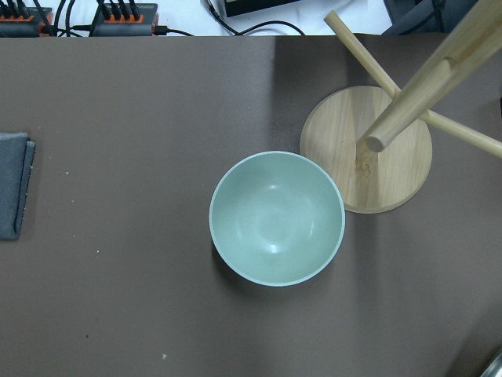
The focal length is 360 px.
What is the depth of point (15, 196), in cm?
41.8
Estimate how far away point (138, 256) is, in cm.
41.3
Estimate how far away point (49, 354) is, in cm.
39.7
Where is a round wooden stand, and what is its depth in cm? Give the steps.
Position in the image: (377, 184)
Endpoints: (329, 97), (411, 196)
Apparent span = sqrt((411 - 329)^2 + (196 - 97)^2) = 129 px
Physical span ≈ 14.6 cm
Depth = focal length * physical span / apparent span = 360 * 14.6 / 129 = 40.7 cm
